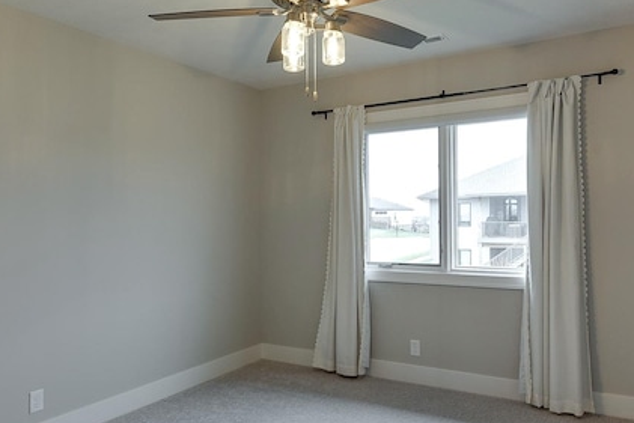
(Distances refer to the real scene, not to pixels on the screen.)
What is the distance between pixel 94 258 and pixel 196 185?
1075 mm

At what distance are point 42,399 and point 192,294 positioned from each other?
4.35ft

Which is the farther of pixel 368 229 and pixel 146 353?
pixel 368 229

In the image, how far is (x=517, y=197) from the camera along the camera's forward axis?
390 centimetres

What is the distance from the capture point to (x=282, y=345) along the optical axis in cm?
489

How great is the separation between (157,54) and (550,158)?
2922 millimetres

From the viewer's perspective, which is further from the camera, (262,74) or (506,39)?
(262,74)

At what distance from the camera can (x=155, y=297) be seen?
395 centimetres

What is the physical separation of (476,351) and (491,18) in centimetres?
236

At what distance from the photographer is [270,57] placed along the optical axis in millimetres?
2823

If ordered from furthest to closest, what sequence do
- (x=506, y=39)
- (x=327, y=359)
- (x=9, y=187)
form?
(x=327, y=359) → (x=506, y=39) → (x=9, y=187)

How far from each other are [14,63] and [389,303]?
3.14 metres

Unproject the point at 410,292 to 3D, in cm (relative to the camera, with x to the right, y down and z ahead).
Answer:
(76, 66, 429)

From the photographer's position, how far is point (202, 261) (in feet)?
14.3

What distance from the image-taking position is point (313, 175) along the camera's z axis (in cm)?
475

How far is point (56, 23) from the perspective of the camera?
3.31 meters

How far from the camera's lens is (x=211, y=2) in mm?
2996

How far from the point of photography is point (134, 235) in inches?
150

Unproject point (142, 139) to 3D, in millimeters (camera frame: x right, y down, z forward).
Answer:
(-1272, -526, 3864)

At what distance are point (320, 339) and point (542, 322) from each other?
1810 millimetres

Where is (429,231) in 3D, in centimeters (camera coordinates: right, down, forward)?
(92, 16, 430)

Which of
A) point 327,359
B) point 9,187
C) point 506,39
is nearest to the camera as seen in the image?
point 9,187

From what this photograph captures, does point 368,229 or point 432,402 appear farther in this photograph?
point 368,229
